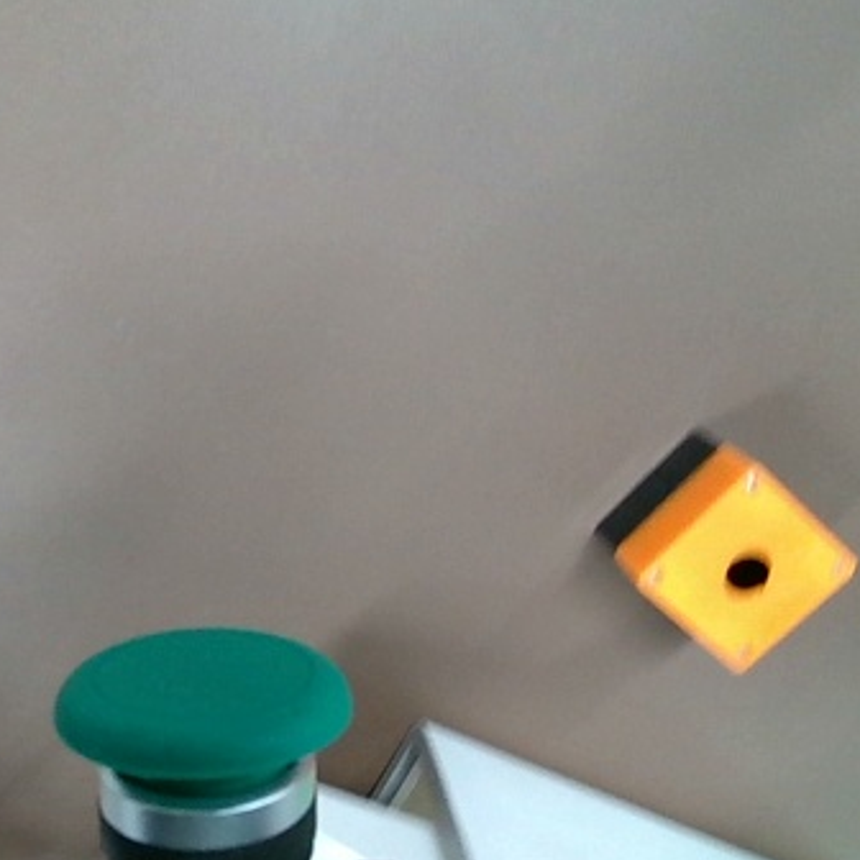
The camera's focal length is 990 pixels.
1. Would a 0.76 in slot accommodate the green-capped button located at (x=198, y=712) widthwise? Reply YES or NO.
NO
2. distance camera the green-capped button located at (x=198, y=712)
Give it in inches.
around 5 in
